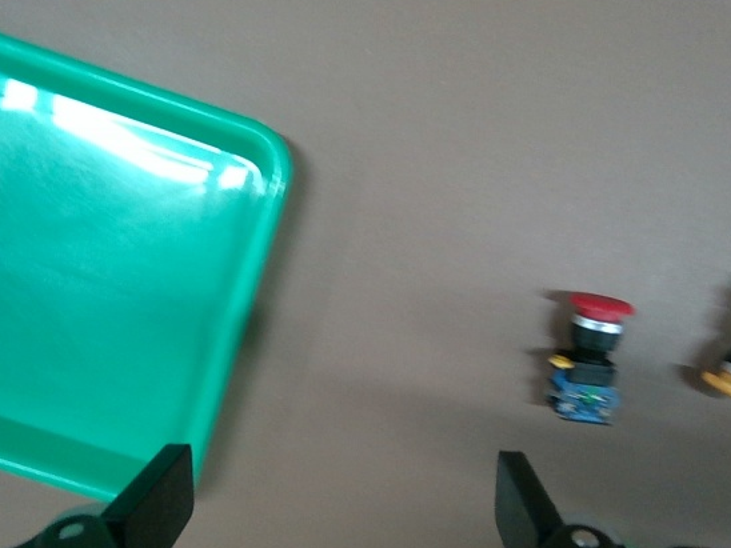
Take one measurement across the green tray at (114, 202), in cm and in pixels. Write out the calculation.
Actual size ≈ 24.8 cm
Opposite edges: (3, 468), (125, 78)
Size in pixels = √((125 − 3)² + (468 − 78)²) = 409 px
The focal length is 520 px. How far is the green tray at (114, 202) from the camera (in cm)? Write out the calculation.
Depth = focal length × actual size / size in pixels = 520 × 24.8 / 409 = 31.5 cm
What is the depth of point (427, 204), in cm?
33.0
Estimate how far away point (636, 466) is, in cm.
35.4
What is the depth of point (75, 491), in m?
0.319
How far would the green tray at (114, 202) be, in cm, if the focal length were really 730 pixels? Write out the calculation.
Depth = focal length × actual size / size in pixels = 730 × 24.8 / 409 = 44.3 cm
